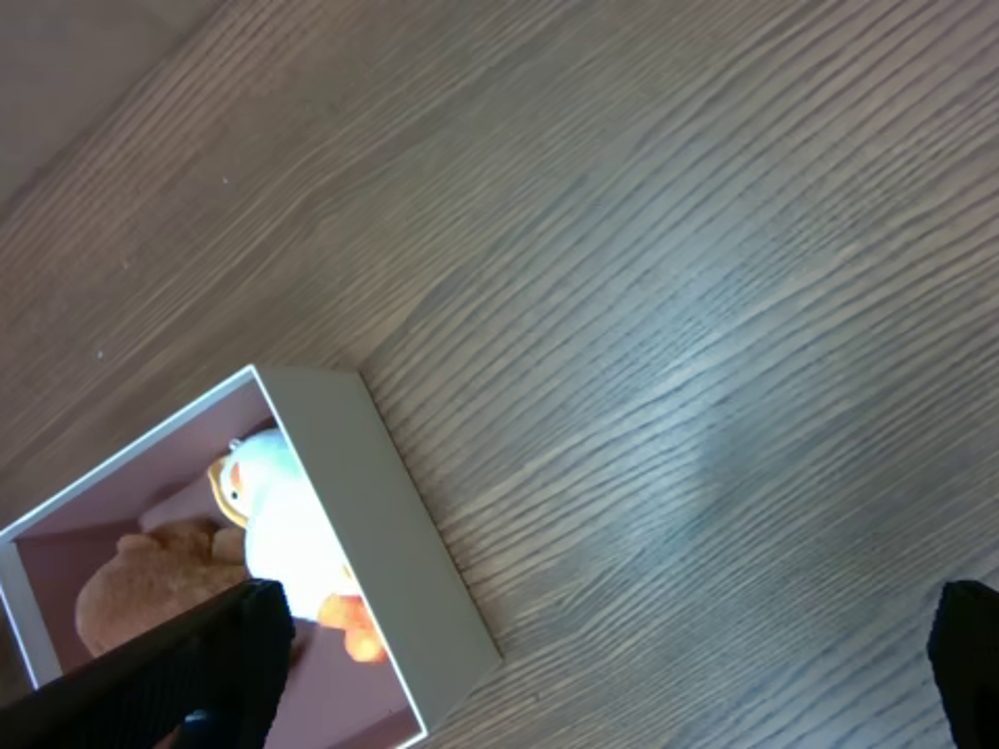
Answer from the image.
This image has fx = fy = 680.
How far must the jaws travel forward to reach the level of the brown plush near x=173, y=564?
209 mm
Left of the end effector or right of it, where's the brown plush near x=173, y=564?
left
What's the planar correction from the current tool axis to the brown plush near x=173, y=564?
229 mm to the left, then 171 mm down
